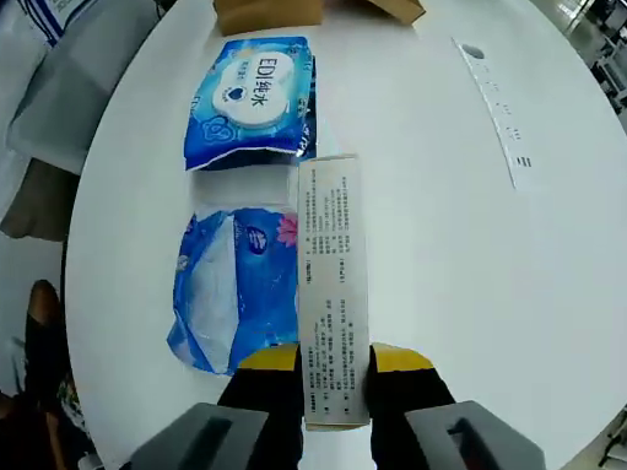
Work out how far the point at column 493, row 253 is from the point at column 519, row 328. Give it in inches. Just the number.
3.4

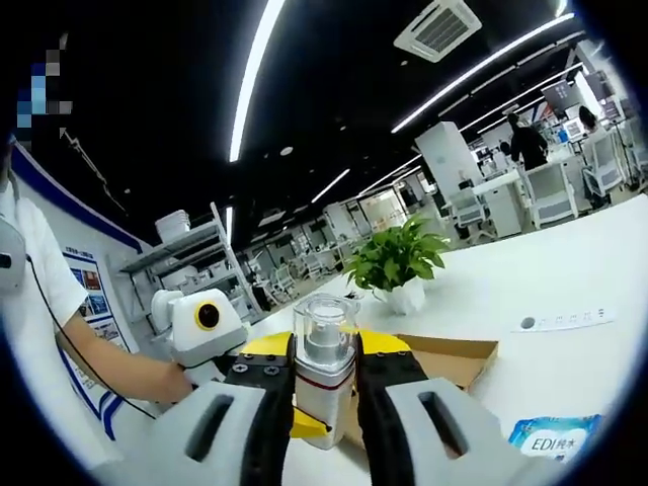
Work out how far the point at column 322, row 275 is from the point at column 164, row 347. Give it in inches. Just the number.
185.2

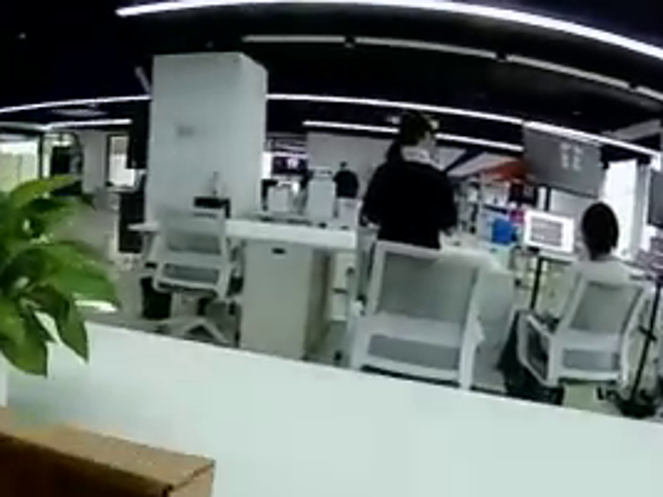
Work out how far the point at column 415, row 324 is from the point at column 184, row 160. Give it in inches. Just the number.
160.7

